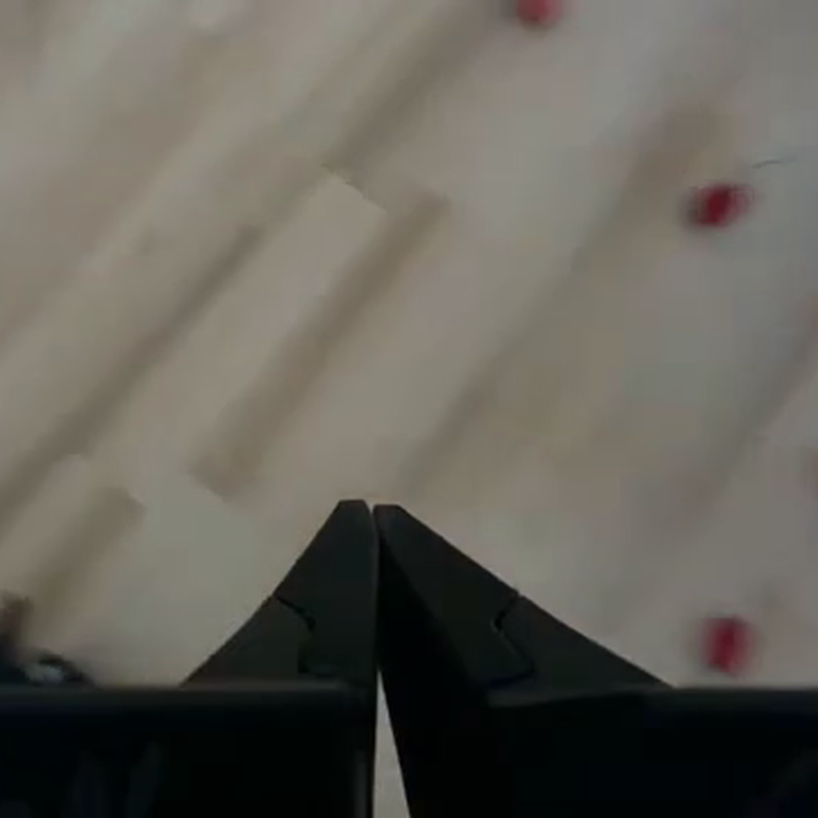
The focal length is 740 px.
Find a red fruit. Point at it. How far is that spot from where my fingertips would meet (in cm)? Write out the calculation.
Where the fingertips would meet: pixel (371, 544), depth ≈ 11.0 cm
Red fruit: pixel (719, 201), depth ≈ 39.7 cm
Ahead = object depth − fingertip depth = 39.7 − 11.0 = 28.7 cm
Right of the fingertips ≈ 21.6 cm
Down from the fingertips ≈ -13.6 cm
Distance = √(ahead² + right² + down²) = √(28.7² + 21.6² + (-13.6)²) = 38.4 cm
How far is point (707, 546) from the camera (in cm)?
38.6
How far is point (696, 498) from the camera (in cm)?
38.8
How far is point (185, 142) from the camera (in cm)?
39.6
